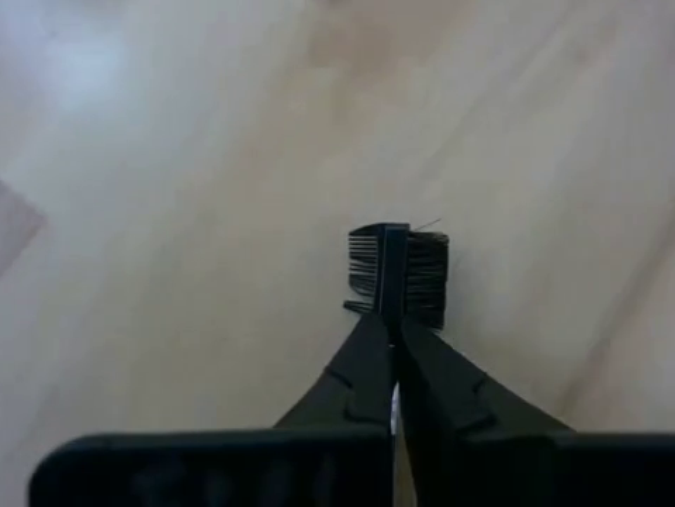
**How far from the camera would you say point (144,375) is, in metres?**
0.122 m

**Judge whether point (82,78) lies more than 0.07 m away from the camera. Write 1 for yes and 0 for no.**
1

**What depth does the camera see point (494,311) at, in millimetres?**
112 mm

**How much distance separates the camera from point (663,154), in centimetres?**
11.3 cm

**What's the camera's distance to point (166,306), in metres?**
0.124 m

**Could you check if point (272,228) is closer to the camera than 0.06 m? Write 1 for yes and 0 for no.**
0

